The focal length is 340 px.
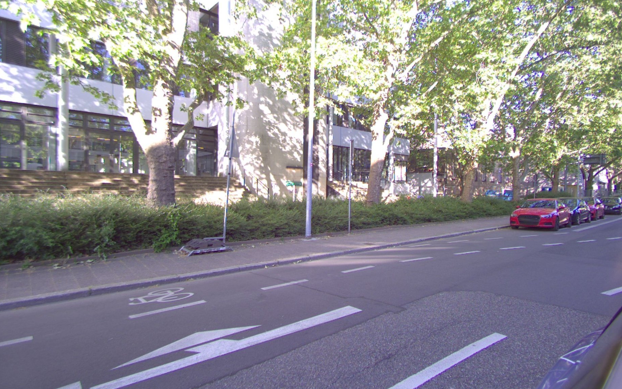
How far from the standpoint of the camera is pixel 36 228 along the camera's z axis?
21.3ft

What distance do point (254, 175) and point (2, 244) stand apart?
1338 centimetres

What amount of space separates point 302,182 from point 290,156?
1736mm

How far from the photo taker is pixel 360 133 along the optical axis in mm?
31981

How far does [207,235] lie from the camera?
8.60 m

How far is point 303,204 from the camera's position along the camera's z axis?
11928 mm

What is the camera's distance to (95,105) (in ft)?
57.8

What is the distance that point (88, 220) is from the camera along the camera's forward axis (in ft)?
22.5

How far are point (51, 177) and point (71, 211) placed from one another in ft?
25.0

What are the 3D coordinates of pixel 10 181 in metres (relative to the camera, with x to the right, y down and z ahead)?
(-10.79, -0.44, 11.76)

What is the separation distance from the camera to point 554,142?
26.5 meters

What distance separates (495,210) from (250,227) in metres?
17.2

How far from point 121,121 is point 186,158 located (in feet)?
18.0

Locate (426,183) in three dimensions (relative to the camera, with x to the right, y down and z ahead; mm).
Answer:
(15688, -1417, 46022)

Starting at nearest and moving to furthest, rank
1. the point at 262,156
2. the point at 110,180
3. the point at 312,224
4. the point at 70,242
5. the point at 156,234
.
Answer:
the point at 70,242 < the point at 156,234 < the point at 312,224 < the point at 110,180 < the point at 262,156

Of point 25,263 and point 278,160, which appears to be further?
point 278,160

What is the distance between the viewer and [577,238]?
1182cm

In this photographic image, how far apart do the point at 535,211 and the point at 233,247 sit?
13622 mm

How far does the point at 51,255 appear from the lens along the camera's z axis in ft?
21.1

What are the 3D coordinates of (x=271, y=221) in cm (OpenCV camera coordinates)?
(-119, 77, 1003)

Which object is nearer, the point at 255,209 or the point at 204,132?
the point at 255,209

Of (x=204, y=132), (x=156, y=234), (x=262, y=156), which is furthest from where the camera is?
(x=204, y=132)

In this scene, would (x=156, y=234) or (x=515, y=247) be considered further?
(x=515, y=247)
